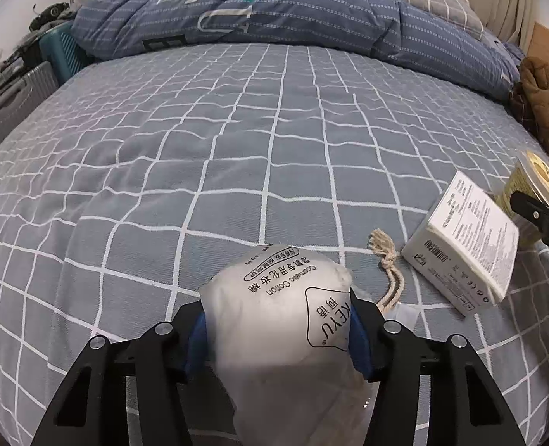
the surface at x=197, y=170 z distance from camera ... 7 inches
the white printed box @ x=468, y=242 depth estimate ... 4 inches
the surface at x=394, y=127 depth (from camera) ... 9 inches
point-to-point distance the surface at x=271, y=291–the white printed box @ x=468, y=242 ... 4 inches
